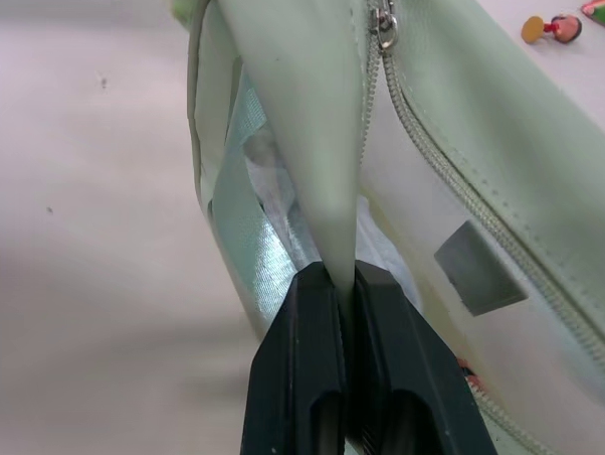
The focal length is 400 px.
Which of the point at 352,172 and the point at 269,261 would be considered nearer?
the point at 352,172

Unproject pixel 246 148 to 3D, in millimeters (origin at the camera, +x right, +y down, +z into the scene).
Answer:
(-16, -22, 113)

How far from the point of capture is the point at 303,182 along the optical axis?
80mm

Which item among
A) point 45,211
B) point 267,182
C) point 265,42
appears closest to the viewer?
point 265,42

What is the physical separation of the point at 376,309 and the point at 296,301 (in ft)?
0.046

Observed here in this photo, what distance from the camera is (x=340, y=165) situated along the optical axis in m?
0.080

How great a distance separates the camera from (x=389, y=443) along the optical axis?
2.50 inches

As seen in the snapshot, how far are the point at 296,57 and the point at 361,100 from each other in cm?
1.6

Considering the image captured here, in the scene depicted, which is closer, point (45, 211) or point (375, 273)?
point (375, 273)

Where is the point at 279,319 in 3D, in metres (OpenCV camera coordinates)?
(-0.004, 0.017, 0.071)

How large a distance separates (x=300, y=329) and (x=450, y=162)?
59 millimetres

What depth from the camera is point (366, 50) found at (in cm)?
9.1

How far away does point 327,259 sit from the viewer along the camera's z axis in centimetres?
8.0

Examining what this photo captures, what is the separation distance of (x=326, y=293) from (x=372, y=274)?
0.011m

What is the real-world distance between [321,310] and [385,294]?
0.013m

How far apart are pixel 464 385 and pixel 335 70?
0.064 metres

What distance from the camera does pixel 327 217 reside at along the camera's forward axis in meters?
0.078

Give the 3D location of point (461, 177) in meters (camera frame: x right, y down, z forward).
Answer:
(0.039, -0.012, 0.096)

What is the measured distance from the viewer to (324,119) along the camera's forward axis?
0.265 ft

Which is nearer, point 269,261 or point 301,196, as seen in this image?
point 301,196

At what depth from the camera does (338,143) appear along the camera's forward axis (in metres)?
0.081

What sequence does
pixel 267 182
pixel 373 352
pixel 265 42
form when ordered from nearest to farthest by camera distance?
pixel 373 352
pixel 265 42
pixel 267 182

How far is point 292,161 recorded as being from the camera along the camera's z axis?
0.269ft
